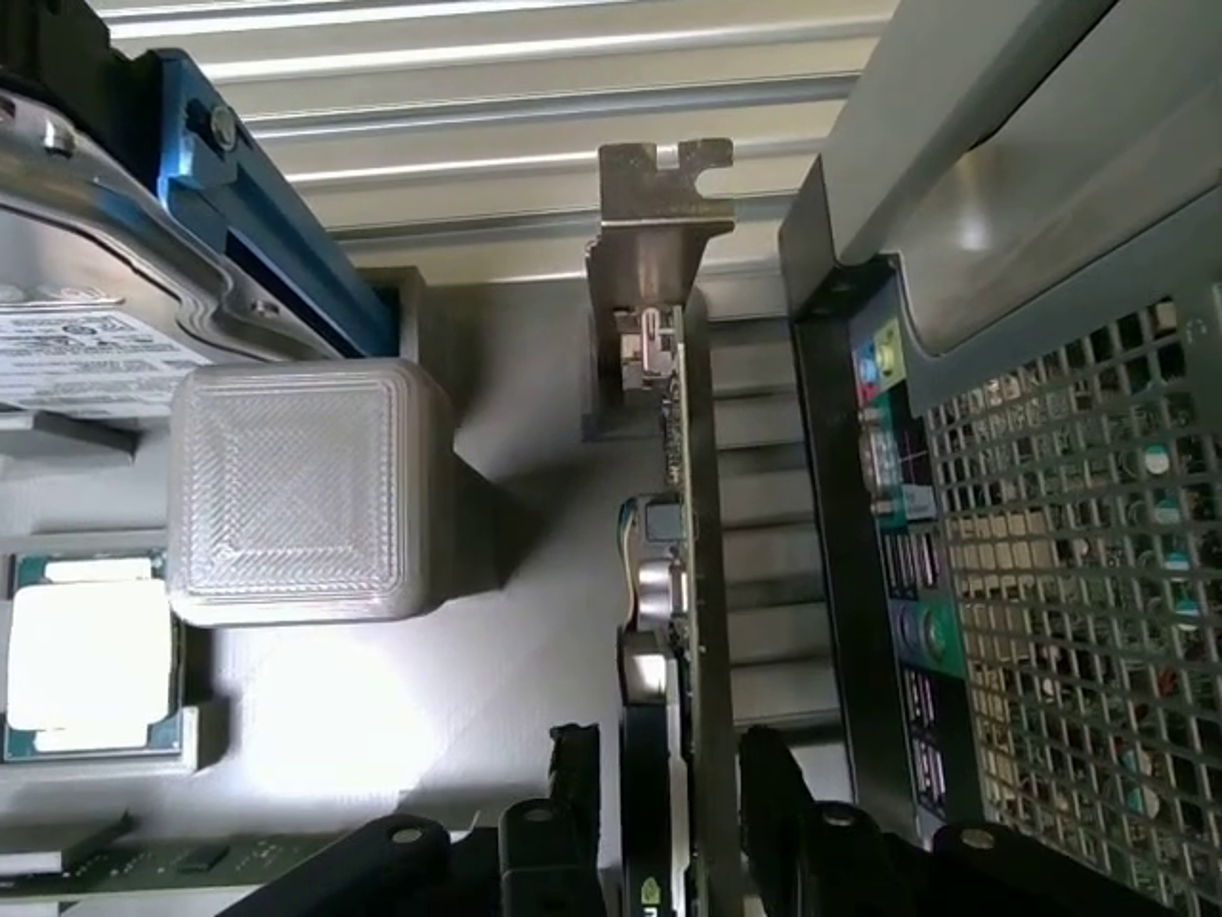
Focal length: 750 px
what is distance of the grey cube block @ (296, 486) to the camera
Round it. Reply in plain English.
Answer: The picture puts the grey cube block @ (296, 486) at a depth of 0.08 m.
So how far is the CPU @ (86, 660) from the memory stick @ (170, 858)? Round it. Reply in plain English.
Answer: The real-world distance between the CPU @ (86, 660) and the memory stick @ (170, 858) is approximately 0.06 m.
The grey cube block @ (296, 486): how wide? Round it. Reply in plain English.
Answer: The grey cube block @ (296, 486) measures 0.03 m across.
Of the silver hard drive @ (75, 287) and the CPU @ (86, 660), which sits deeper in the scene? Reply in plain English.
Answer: Of the silver hard drive @ (75, 287) and the CPU @ (86, 660), the one sitting further away is the CPU.
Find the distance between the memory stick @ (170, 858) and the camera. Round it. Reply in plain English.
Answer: Along the camera's viewing axis, the memory stick @ (170, 858) is 0.20 m out.
